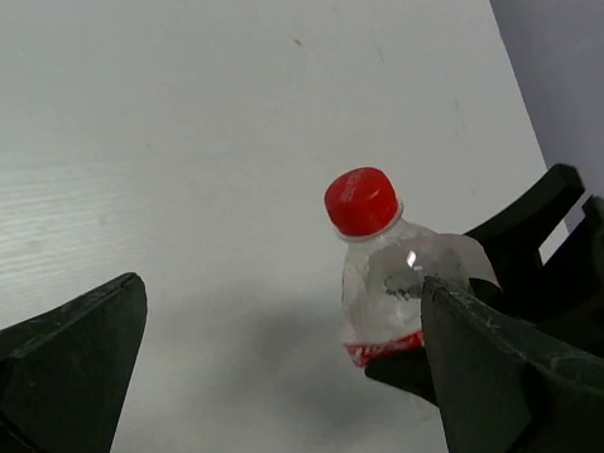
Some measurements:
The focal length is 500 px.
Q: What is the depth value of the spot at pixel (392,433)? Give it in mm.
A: 428 millimetres
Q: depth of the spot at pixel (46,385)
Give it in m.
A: 0.092 metres
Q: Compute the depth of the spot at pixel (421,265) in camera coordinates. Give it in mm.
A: 222 millimetres
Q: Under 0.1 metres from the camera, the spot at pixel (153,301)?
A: no
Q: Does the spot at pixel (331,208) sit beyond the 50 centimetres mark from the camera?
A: no
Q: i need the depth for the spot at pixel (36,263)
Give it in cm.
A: 29.4 centimetres
